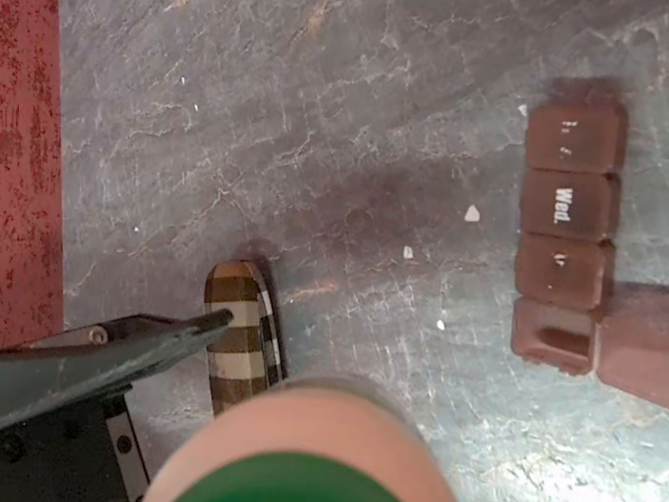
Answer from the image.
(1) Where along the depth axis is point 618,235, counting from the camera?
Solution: 31.0 cm
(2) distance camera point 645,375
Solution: 28.1 cm
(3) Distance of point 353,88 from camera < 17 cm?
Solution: no
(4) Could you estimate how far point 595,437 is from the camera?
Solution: 32.7 cm
